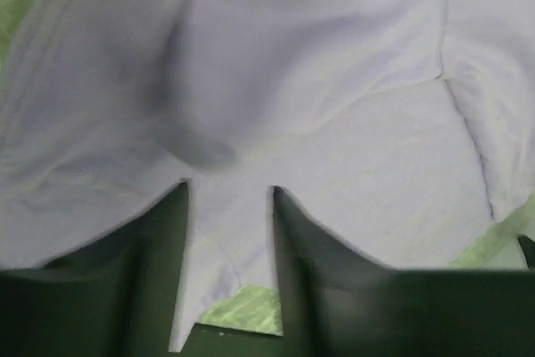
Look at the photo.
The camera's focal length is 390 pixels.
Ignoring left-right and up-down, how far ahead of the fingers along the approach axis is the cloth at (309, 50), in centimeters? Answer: 10.9 cm more.
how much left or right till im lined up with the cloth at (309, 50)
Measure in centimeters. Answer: From here, 4.1 cm to the right.
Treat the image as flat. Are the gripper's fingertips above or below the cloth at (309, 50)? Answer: The gripper's fingertips appear below the cloth at (309, 50) in the image.
